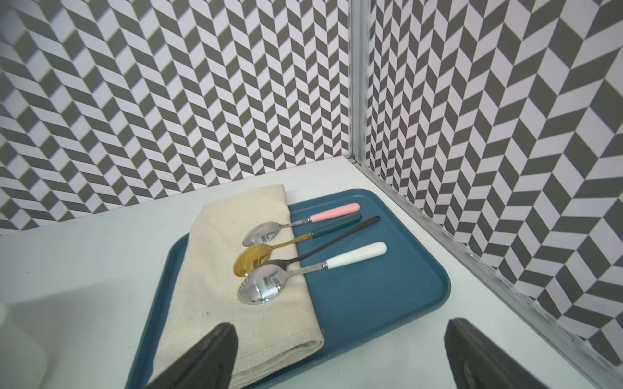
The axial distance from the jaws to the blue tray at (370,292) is 12 cm.
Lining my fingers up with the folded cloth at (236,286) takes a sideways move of 10 cm to the left.
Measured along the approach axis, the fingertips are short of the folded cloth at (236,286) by 12 cm.
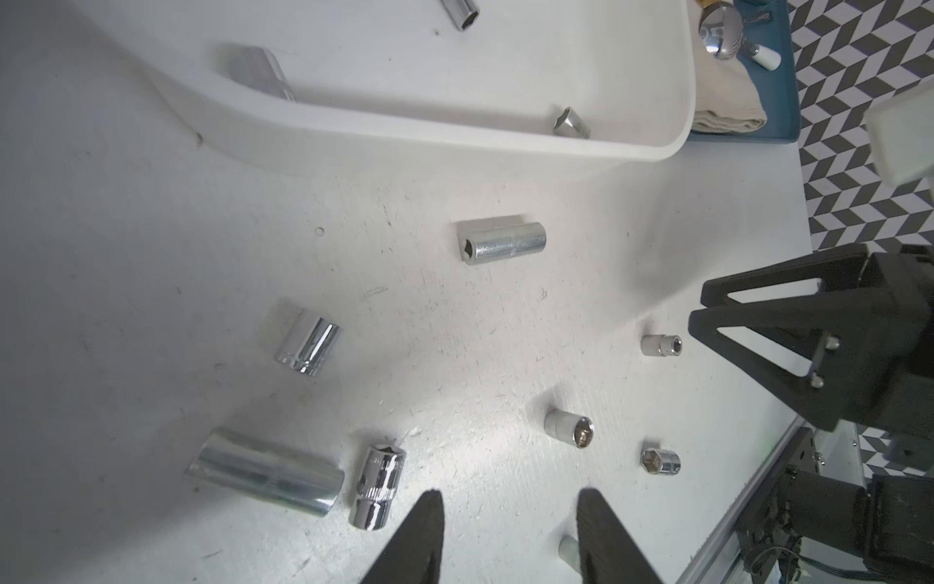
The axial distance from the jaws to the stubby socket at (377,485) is 3 cm.
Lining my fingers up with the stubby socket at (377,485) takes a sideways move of 5 cm to the left.
